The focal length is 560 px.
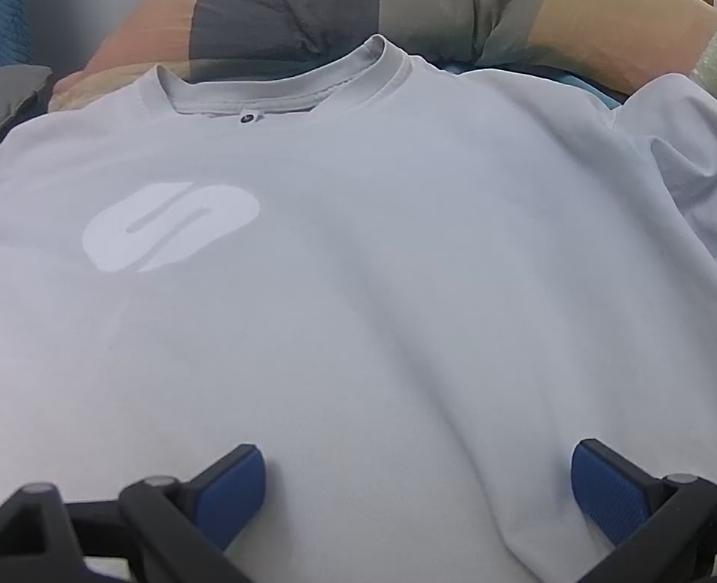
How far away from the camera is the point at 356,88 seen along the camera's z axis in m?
0.375

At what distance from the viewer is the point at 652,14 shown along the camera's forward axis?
0.380 metres

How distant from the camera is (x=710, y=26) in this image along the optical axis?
38.5 centimetres

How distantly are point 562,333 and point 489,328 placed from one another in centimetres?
2.4

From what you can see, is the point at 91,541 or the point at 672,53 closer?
the point at 91,541

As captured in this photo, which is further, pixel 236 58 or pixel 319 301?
pixel 236 58

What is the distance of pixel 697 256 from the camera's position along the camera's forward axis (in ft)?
0.520

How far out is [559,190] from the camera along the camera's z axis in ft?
0.781

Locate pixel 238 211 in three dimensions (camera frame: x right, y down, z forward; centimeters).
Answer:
(-5.7, -3.8, 25.9)

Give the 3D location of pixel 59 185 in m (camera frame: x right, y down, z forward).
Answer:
(-0.200, -0.072, 0.331)

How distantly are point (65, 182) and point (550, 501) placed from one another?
1.125ft

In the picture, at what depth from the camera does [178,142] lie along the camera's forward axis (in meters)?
0.354

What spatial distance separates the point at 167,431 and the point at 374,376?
0.066 m

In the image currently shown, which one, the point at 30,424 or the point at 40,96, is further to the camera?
the point at 40,96

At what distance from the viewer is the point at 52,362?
0.610ft

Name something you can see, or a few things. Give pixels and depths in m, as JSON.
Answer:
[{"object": "white T-shirt", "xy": [333, 306], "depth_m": 0.197}]

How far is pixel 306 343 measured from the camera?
183mm

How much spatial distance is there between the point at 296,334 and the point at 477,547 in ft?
0.309
